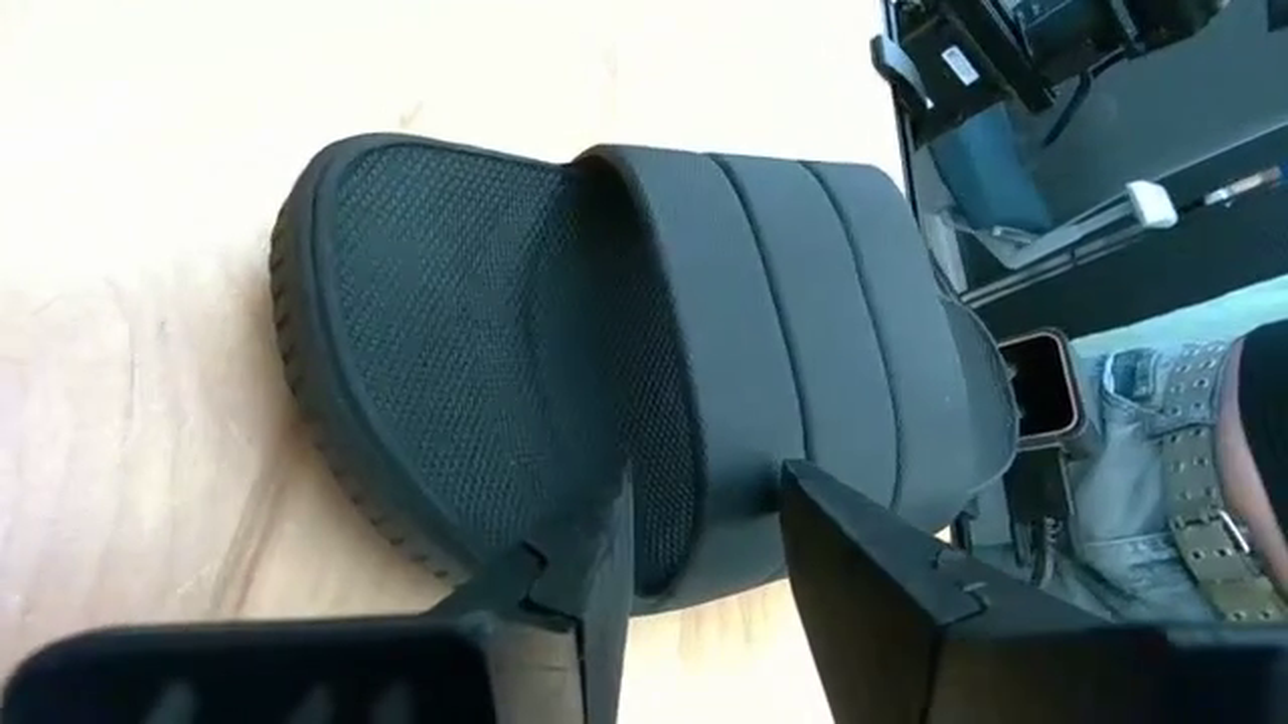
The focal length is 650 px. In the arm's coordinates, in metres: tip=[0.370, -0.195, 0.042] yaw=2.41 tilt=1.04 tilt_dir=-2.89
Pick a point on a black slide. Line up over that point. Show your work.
Black slide: pixel (655, 314)
Where the gripper would land: (709, 481)
Gap right in the image ≈ -0.011 m
Gap up in the image ≈ 0.028 m
Image right, in the arm's axes = (cos(yaw), sin(yaw)) = (cos(2.41), sin(2.41)) = (-0.744, 0.668)
Image up, in the arm's axes = (-sin(yaw), cos(yaw)) = (-0.668, -0.744)
Move = gap right * image right + gap up * image up = -0.011 * (-0.744, 0.668) + 0.028 * (-0.668, -0.744) = (-0.011, -0.028) m
New position = tip + move = (0.370, -0.195) + (-0.011, -0.028) = (0.359, -0.223) m
Length of the move = sqrt((-0.011)^2 + (-0.028)^2) = 0.030 m
Lined up before moving (within 0.02 m)? 0.030 >= 0.02, so no
